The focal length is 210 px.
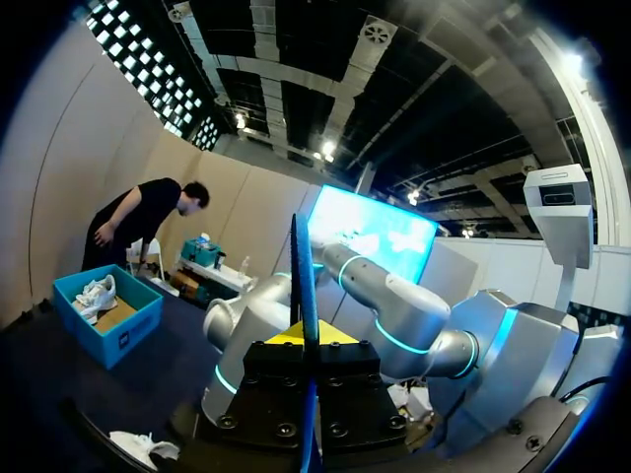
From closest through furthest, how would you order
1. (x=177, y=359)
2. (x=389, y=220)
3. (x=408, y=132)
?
(x=177, y=359)
(x=389, y=220)
(x=408, y=132)

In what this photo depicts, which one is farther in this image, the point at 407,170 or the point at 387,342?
the point at 407,170

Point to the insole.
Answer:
[303, 266]

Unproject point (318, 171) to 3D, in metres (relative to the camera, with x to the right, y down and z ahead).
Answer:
(0.194, -2.583, 7.462)

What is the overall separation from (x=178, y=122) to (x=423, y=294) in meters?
6.67

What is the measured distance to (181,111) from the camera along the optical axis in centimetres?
416.6

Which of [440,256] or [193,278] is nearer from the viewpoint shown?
[193,278]

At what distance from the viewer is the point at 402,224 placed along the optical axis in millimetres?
1512

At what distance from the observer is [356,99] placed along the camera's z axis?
406.8cm

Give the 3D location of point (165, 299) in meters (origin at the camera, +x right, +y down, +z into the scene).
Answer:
(-0.747, 0.290, 0.825)

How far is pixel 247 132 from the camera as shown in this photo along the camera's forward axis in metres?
6.79

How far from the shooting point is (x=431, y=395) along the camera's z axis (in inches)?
15.57

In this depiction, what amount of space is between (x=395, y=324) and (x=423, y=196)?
7.48 metres

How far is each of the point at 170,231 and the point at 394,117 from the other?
514.9 cm

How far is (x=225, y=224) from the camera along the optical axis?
92.64 inches

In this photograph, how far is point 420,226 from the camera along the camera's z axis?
1454 millimetres

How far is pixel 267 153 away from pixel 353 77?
15.041 feet

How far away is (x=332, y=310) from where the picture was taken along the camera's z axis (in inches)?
85.10
